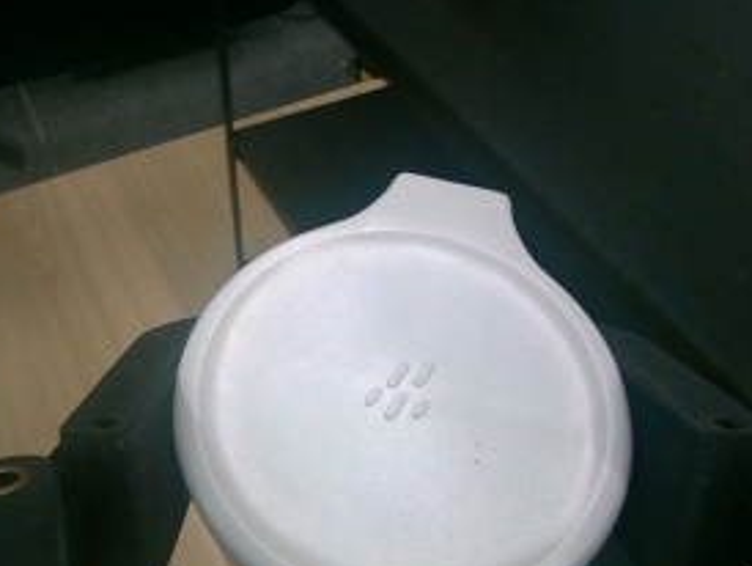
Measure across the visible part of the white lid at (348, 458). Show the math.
Real span ≈ 5.9 cm
Opposite edges: (215, 534), (590, 323)
Span in the image = √((590 − 215)² + (534 − 323)²) = 430 px
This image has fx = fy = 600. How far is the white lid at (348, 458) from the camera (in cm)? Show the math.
Distance from the camera = focal length × real span ÷ span in the image = 600 × 5.9 ÷ 430 = 8.2 cm
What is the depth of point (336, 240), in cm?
9.4
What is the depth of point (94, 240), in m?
0.666
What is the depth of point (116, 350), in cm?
58.8
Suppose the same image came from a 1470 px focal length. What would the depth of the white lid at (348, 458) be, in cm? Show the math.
Distance from the camera = focal length × real span ÷ span in the image = 1470 × 5.9 ÷ 430 = 20.2 cm
